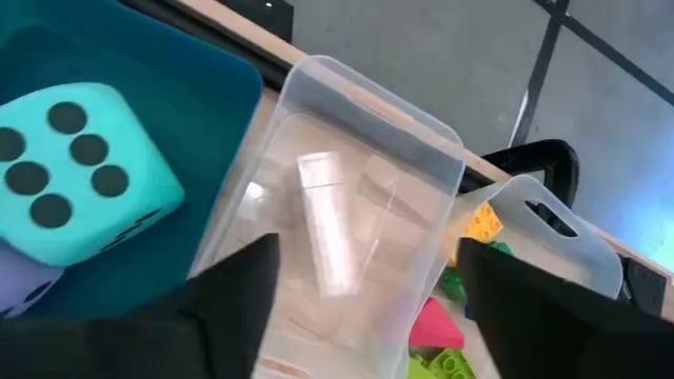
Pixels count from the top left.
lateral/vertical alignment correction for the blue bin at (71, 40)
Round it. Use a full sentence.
To center the blue bin at (71, 40) on the tool axis, the gripper moves 20 cm left and 7 cm up.
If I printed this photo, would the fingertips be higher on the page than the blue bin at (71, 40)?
No.
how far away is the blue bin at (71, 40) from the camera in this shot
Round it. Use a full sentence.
From the viewpoint of this photo, the blue bin at (71, 40) is 24 cm away.
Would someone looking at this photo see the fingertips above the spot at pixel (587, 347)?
Yes.
